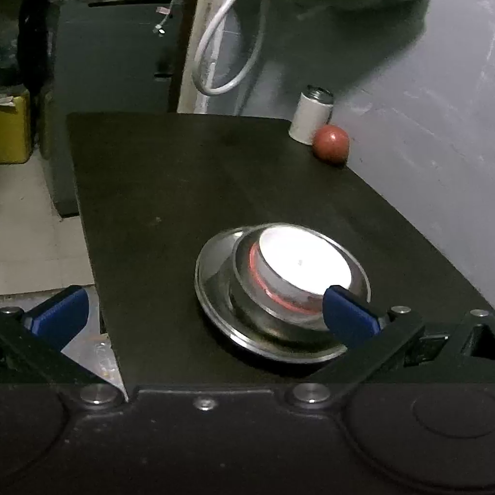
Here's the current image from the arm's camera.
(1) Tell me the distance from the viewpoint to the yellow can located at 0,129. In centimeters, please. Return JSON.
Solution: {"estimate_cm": 153.5}
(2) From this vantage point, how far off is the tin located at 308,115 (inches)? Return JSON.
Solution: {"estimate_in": 26.3}
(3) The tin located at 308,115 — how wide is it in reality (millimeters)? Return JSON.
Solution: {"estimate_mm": 68}
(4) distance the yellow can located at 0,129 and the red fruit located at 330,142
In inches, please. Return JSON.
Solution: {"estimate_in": 60.7}
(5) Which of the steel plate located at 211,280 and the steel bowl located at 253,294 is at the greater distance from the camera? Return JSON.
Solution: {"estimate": "steel plate"}
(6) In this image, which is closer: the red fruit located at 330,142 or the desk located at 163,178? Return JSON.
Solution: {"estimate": "desk"}
